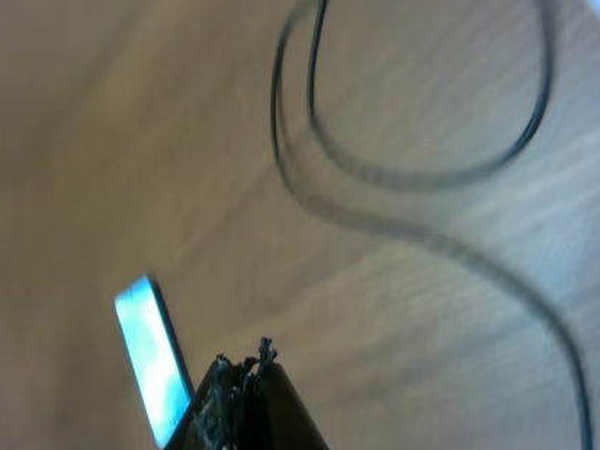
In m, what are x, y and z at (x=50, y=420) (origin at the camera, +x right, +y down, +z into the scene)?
(-0.347, 0.272, 0.628)

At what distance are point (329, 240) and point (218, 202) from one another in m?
0.127

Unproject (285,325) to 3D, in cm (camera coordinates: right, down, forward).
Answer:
(-1.3, 8.4, 39.8)

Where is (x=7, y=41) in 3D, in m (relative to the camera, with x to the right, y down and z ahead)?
(-0.324, -0.204, 0.487)

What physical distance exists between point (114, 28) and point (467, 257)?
46.4cm

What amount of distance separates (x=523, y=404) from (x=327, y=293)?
14.7cm

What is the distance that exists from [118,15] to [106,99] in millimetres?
101

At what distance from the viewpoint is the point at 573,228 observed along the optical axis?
28.2 cm

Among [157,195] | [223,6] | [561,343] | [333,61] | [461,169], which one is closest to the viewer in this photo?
[561,343]

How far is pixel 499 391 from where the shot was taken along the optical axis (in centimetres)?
30.4

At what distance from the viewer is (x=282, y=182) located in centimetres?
40.0

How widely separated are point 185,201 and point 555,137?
0.325 meters

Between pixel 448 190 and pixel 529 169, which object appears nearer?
pixel 529 169

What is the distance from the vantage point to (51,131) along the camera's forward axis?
63.8 cm

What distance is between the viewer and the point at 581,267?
279 millimetres

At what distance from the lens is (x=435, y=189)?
326 mm

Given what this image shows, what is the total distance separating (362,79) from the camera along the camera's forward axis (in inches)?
14.10

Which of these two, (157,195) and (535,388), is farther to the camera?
(157,195)

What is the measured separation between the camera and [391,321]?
344 millimetres

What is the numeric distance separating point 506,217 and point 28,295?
2.171 ft

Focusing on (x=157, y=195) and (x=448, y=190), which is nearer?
(x=448, y=190)

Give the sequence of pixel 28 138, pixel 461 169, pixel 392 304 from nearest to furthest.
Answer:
pixel 461 169 < pixel 392 304 < pixel 28 138

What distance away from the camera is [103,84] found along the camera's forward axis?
22.22 inches
